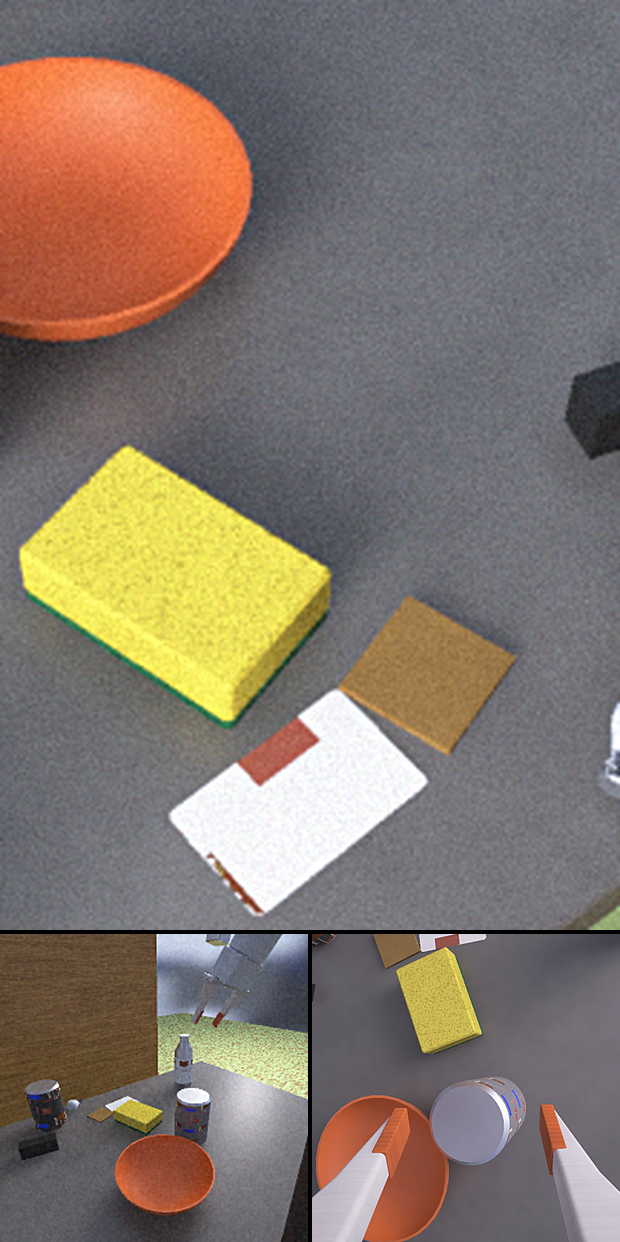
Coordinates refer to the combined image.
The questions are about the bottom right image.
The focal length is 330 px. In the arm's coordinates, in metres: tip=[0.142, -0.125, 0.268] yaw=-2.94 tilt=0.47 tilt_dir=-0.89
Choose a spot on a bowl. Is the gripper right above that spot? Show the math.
Bowl: at (411, 1175)
Spot straight below the gripper: (535, 1083)
Gap right in the image ≈ -0.157 m
Gap up in the image ≈ -0.113 m
Image right, in the arm's axes = (cos(yaw), sin(yaw)) = (cos(-2.94), sin(-2.94)) = (-0.980, -0.200)
Image up, in the arm's axes = (-sin(yaw), cos(yaw)) = (0.200, -0.980)
Move = gap right × image right + gap up × image up = -0.157 × (-0.980, -0.200) + (-0.113) × (0.200, -0.980) = (0.131, 0.142) m
Target = tip + move = (0.142, -0.125) + (0.131, 0.142) = (0.273, 0.017) m
Length of the move = √(0.131² + 0.142²) = 0.193 m
Lined up (within 0.02 m)? 0.193 ≥ 0.02, so no
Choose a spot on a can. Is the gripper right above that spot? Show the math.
Can: at (476, 1118)
Spot straight below the gripper: (535, 1083)
Gap right in the image ≈ -0.040 m
Gap up in the image ≈ -0.024 m
Image right, in the arm's axes = (cos(yaw), sin(yaw)) = (cos(-2.94), sin(-2.94)) = (-0.980, -0.200)
Image up, in the arm's axes = (-sin(yaw), cos(yaw)) = (0.200, -0.980)
Move = gap right × image right + gap up × image up = -0.040 × (-0.980, -0.200) + (-0.024) × (0.200, -0.980) = (0.034, 0.032) m
Target = tip + move = (0.142, -0.125) + (0.034, 0.032) = (0.176, -0.093) m
Length of the move = √(0.034² + 0.032²) = 0.047 m
Lined up (within 0.02 m)? 0.047 ≥ 0.02, so no
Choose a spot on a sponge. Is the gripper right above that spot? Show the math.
Sponge: at (439, 1002)
Spot straight below the gripper: (535, 1083)
Gap right in the image ≈ -0.104 m
Gap up in the image ≈ 0.096 m
Image right, in the arm's axes = (cos(yaw), sin(yaw)) = (cos(-2.94), sin(-2.94)) = (-0.980, -0.200)
Image up, in the arm's axes = (-sin(yaw), cos(yaw)) = (0.200, -0.980)
Move = gap right × image right + gap up × image up = -0.104 × (-0.980, -0.200) + 0.096 × (0.200, -0.980) = (0.121, -0.073) m
Target = tip + move = (0.142, -0.125) + (0.121, -0.073) = (0.263, -0.198) m
Length of the move = √(0.121² + (-0.073)²) = 0.141 m
Lined up (within 0.02 m)? 0.141 ≥ 0.02, so no
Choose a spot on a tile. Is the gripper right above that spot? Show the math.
Tile: at (396, 942)
Spot straight below the gripper: (535, 1083)
Gap right in the image ≈ -0.172 m
Gap up in the image ≈ 0.182 m
Image right, in the arm's axes = (cos(yaw), sin(yaw)) = (cos(-2.94), sin(-2.94)) = (-0.980, -0.200)
Image up, in the arm's axes = (-sin(yaw), cos(yaw)) = (0.200, -0.980)
Move = gap right × image right + gap up × image up = -0.172 × (-0.980, -0.200) + 0.182 × (0.200, -0.980) = (0.205, -0.144) m
Target = tip + move = (0.142, -0.125) + (0.205, -0.144) = (0.347, -0.269) m
Length of the move = √(0.205² + (-0.144)²) = 0.251 m
Lined up (within 0.02 m)? 0.251 ≥ 0.02, so no
